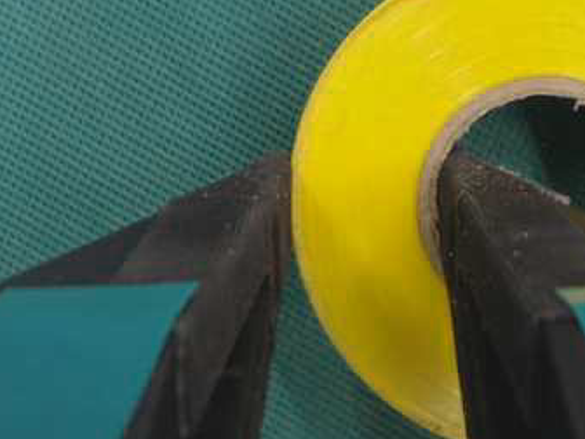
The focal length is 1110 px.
Point to the yellow tape, then give the depth in inches.
Answer:
554,168, 7.0 inches
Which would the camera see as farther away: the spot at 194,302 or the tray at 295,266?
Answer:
I can't find the tray in this picture.
